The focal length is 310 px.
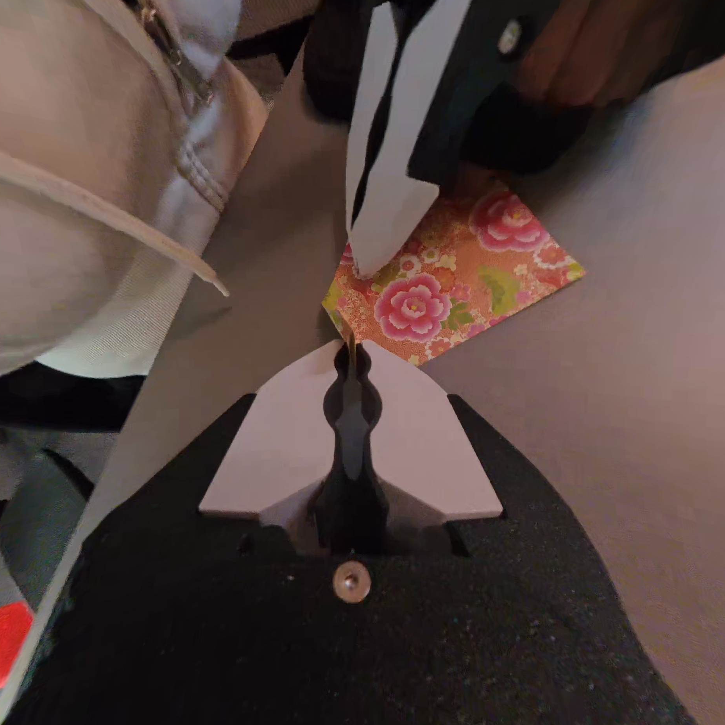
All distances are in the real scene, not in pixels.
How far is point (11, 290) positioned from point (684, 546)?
23.9cm

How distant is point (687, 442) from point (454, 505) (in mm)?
93

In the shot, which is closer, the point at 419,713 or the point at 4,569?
the point at 419,713

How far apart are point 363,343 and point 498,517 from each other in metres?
0.08

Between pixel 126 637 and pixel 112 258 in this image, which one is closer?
pixel 126 637

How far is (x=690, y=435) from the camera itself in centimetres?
10.3

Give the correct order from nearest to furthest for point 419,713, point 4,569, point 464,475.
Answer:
point 419,713, point 464,475, point 4,569

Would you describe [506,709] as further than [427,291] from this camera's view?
No

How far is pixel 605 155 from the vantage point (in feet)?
0.43

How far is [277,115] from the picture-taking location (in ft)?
0.69

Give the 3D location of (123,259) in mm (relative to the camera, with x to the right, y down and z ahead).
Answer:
(-110, -47, 142)

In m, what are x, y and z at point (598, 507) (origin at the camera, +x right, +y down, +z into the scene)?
(0.079, 0.049, 0.107)

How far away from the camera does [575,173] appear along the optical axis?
13.5 cm

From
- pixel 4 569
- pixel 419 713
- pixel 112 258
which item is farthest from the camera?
pixel 4 569

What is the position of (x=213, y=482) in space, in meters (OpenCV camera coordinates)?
(-0.033, 0.026, 0.068)

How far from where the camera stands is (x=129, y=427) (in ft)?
0.64

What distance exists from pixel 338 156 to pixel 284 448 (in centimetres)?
17.7

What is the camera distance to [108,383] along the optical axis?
15.57 inches

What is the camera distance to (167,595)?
47 millimetres

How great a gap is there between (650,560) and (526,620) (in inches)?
3.44

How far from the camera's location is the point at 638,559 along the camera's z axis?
0.329 feet

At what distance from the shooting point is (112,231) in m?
0.13

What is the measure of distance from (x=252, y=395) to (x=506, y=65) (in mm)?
110
